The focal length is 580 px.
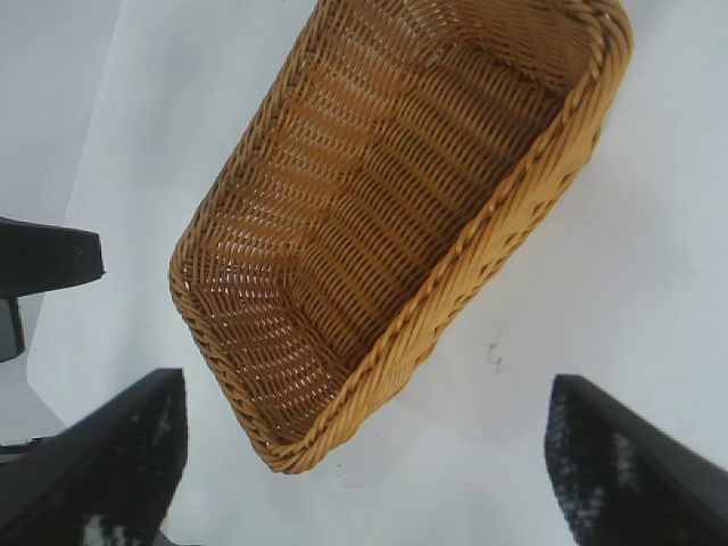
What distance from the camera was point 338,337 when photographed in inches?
15.16

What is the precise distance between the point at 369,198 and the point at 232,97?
19.1cm

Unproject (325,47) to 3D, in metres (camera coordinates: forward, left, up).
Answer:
(0.343, 0.025, 0.124)

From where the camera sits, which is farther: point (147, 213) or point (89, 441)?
point (147, 213)

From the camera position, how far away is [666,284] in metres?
0.276

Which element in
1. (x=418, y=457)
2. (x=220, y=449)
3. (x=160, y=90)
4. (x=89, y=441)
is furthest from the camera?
(x=160, y=90)

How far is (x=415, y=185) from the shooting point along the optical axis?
36.8 cm

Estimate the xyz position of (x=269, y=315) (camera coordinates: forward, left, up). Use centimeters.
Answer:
(39.6, 6.7, -3.8)

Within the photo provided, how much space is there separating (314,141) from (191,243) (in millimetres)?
103

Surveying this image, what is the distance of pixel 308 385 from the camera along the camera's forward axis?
36.0cm

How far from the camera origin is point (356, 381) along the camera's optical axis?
286 mm

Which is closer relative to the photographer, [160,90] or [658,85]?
[658,85]

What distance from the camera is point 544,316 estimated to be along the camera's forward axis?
308mm

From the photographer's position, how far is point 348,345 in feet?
1.244

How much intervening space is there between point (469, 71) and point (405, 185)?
0.079 metres

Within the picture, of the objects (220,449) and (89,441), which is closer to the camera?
(89,441)

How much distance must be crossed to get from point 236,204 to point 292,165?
0.146 feet

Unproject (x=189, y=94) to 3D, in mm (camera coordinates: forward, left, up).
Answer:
(545, 166, 153)

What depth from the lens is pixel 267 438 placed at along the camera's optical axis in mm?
305

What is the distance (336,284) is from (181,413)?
27.8 cm

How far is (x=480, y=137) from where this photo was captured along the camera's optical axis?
0.345 m

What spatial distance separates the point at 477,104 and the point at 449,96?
21 millimetres

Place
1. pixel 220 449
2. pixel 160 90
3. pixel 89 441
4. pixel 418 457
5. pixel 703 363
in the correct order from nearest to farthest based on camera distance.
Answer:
pixel 89 441, pixel 703 363, pixel 418 457, pixel 220 449, pixel 160 90
